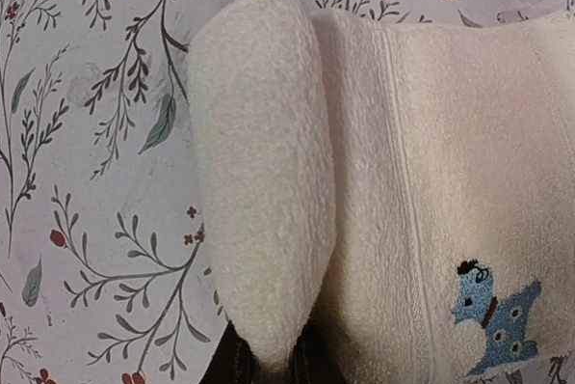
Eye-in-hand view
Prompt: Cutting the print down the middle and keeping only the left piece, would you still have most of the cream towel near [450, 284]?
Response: No

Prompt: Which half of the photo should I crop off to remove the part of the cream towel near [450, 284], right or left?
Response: Right

